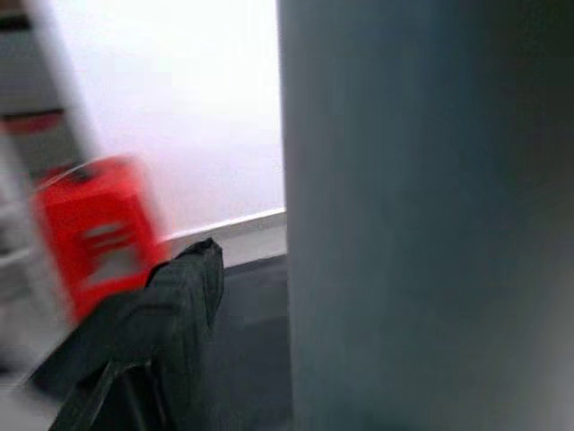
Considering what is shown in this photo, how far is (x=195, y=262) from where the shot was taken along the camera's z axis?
8.5 cm

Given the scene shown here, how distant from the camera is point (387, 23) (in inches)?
1.59

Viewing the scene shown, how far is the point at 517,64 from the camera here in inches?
1.32

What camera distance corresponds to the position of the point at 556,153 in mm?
35

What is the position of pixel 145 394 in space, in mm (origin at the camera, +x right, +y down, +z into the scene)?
(-24, 31, 61)

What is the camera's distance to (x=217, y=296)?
9.3 centimetres

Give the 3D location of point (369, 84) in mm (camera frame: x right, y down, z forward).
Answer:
(9, -14, 39)

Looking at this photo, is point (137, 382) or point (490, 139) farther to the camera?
point (137, 382)

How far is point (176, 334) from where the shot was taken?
0.066 m

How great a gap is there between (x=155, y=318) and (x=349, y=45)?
58mm

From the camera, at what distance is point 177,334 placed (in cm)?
6.6

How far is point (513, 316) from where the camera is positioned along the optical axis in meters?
0.042

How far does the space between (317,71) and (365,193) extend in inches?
1.22

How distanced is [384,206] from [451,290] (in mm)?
13

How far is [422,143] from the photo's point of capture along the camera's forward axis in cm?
3.6

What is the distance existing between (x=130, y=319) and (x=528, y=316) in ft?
0.206

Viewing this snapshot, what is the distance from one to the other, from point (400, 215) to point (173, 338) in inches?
1.87

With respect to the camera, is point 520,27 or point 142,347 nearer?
point 520,27

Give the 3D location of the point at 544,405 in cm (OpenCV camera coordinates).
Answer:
(3.4, 2.5, 4.7)

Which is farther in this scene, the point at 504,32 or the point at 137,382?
the point at 137,382
